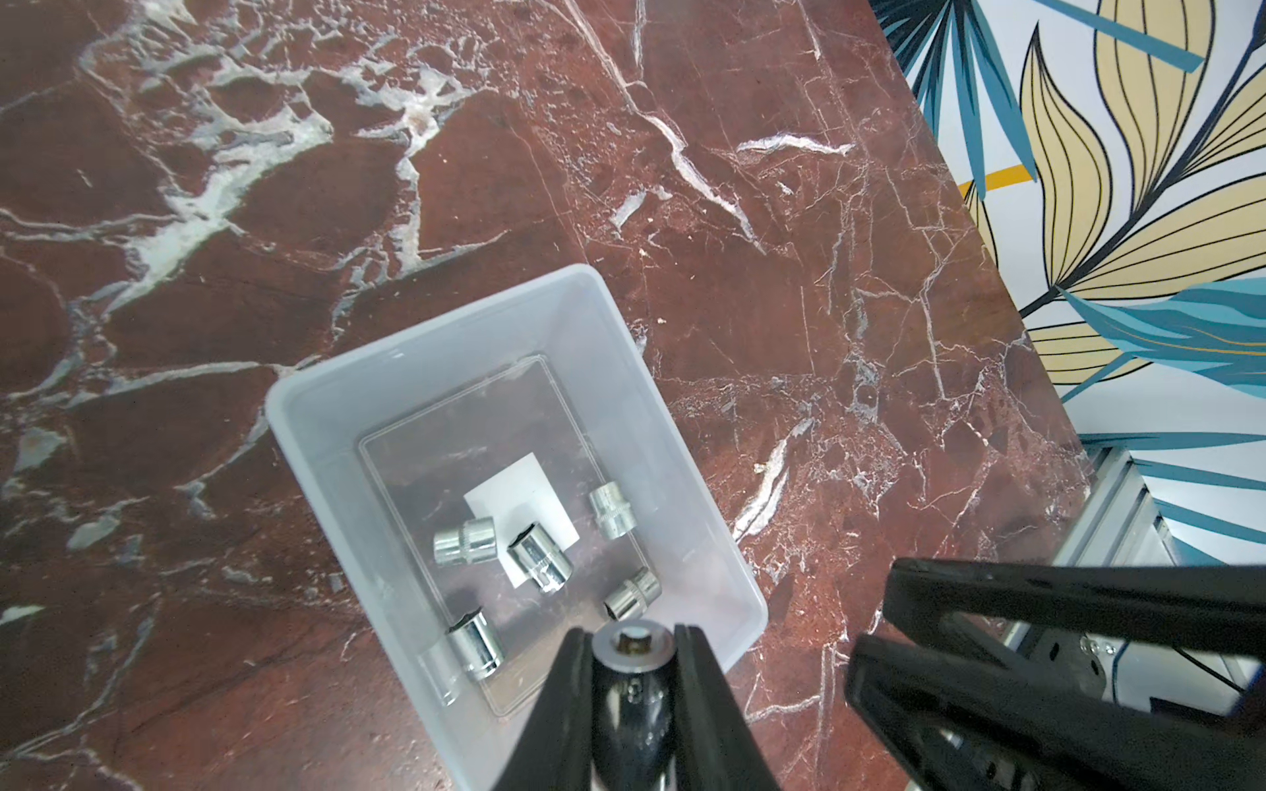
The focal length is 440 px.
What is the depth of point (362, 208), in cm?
20.5
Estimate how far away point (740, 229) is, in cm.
30.0
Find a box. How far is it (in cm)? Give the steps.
Location: (312, 439)
Edges: (359, 600), (680, 435)
Size in the image = sqrt((680 - 359)**2 + (600 - 435)**2) = 361 px
True size ~ 11.0 cm
Distance = focal length * true size / size in the image = 440 * 11.0 / 361 = 13.4 cm
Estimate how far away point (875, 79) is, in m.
0.41
